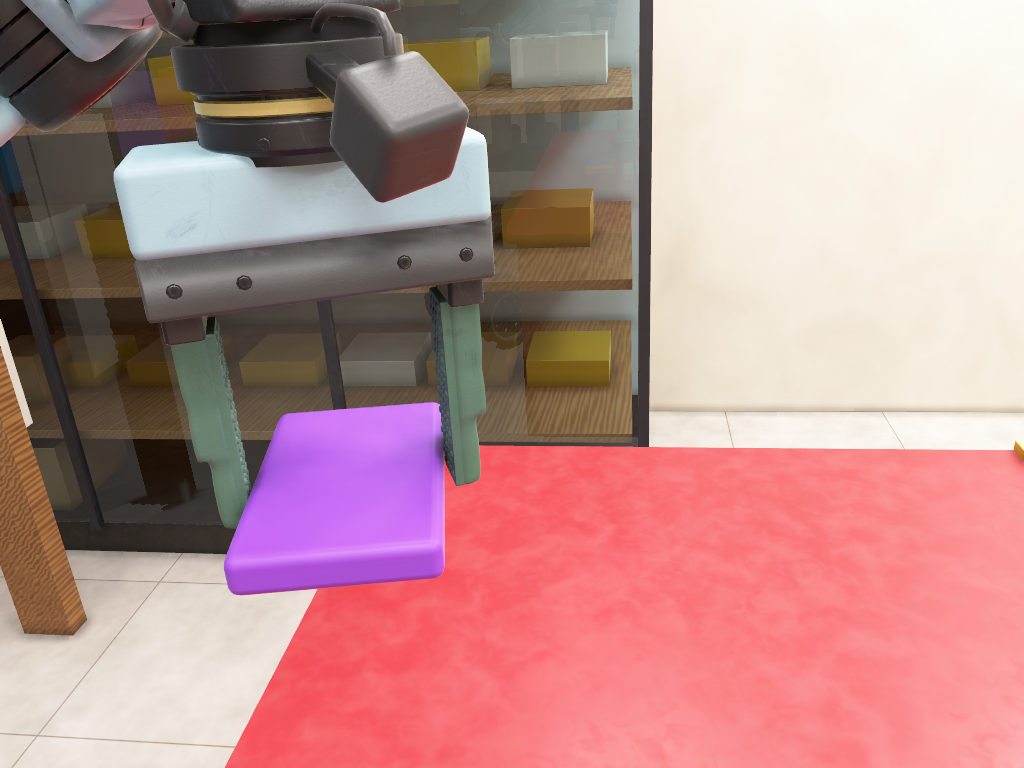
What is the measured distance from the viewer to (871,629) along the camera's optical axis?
40.87 inches

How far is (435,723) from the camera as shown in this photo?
94.1cm

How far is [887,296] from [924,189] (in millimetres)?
401

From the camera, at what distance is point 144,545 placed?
2.768m

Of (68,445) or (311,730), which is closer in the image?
(311,730)

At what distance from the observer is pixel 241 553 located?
0.274 metres

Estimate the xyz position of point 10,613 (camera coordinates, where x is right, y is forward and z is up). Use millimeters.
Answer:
(-1466, 2526, -671)

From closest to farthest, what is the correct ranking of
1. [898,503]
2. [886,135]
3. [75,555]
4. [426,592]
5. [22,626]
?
[426,592] < [898,503] < [22,626] < [75,555] < [886,135]

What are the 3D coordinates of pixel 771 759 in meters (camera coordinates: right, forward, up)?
(0.262, 0.872, -0.379)

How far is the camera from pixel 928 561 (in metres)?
1.152

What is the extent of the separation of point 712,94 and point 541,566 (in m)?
2.290

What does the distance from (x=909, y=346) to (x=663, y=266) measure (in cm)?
98.1

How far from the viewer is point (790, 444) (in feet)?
10.474

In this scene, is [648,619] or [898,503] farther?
[898,503]

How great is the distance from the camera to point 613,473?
141.0 centimetres

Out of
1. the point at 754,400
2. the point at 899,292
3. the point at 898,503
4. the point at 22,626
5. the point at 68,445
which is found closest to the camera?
the point at 898,503

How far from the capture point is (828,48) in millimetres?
2889

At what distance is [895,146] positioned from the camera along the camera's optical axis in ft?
9.805

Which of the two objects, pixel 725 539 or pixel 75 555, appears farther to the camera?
pixel 75 555

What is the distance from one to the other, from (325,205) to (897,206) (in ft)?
10.490

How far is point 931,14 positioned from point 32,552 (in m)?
3.160

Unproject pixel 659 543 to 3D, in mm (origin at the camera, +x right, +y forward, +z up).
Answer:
(209, 1224, -226)

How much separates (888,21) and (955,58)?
0.258 meters
